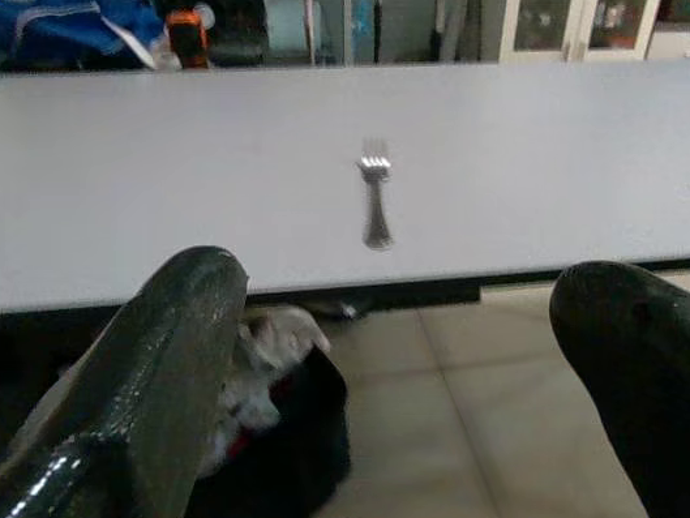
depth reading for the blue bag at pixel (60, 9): 880 mm.
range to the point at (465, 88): 804 mm.
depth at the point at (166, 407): 66 mm.
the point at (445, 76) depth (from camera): 848 mm.
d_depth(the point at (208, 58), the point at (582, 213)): 515 mm.
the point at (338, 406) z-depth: 878 mm.
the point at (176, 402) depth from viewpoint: 69 mm.
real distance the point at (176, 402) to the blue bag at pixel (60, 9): 1025 mm.
